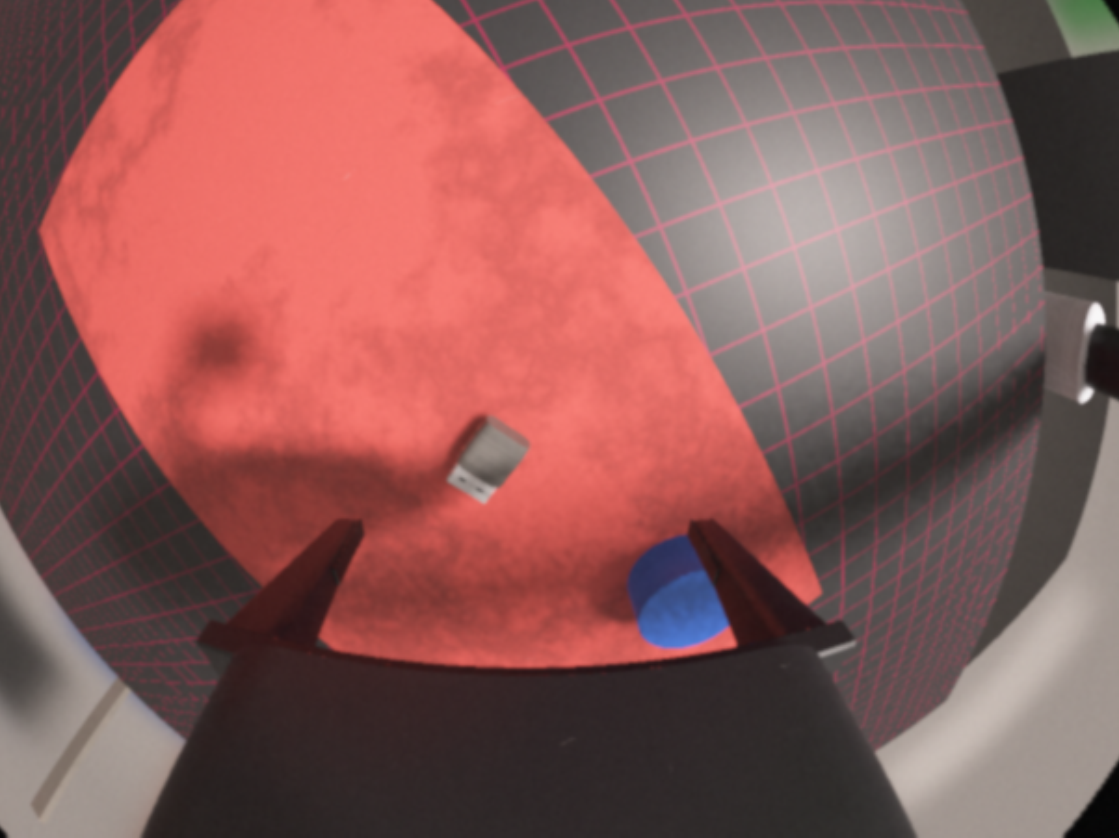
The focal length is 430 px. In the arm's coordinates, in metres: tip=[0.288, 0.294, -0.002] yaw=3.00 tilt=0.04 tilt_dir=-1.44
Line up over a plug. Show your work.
Plug: at (487, 458)
Going straight down, the gripper lands at: (527, 421)
Gap right in the image ≈ -0.014 m
Gap up in the image ≈ -0.010 m
Image right, in the arm's axes = (cos(yaw), sin(yaw)) = (cos(3.00), sin(3.00)) = (-0.990, 0.141)
Image up, in the arm's axes = (-sin(yaw), cos(yaw)) = (-0.141, -0.990)
Move = gap right × image right + gap up × image up = -0.014 × (-0.990, 0.141) + (-0.010) × (-0.141, -0.990) = (0.015, 0.008) m
Goal = tip + move = (0.288, 0.294) + (0.015, 0.008) = (0.303, 0.302) m
Length of the move = √(0.015² + 0.008²) = 0.017 m
Already lined up (within 0.02 m)? 0.017 < 0.02, so yes
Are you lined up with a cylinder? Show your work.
Cylinder: at (673, 597)
Going straight down, the gripper lands at: (527, 421)
Gap right in the image ≈ 0.060 m
Gap up in the image ≈ -0.068 m
Image right, in the arm's axes = (cos(yaw), sin(yaw)) = (cos(3.00), sin(3.00)) = (-0.990, 0.141)
Image up, in the arm's axes = (-sin(yaw), cos(yaw)) = (-0.141, -0.990)
Move = gap right × image right + gap up × image up = 0.060 × (-0.990, 0.141) + (-0.068) × (-0.141, -0.990) = (-0.050, 0.076) m
Goal = tip + move = (0.288, 0.294) + (-0.050, 0.076) = (0.238, 0.370) m
Length of the move = √((-0.050)² + 0.076²) = 0.091 m
Lined up (within 0.02 m)? 0.091 ≥ 0.02, so no
